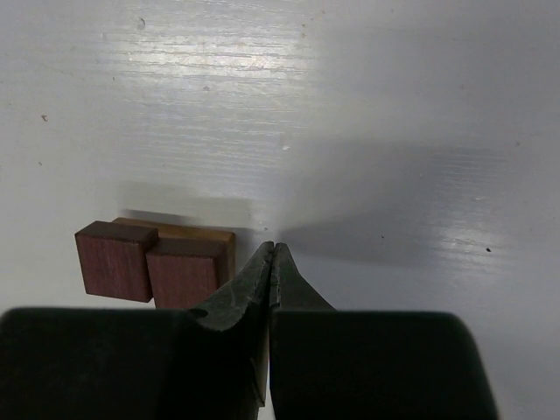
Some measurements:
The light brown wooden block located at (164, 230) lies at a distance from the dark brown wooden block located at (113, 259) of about 2.5 centimeters.
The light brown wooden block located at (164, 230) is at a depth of 15.6 centimeters.
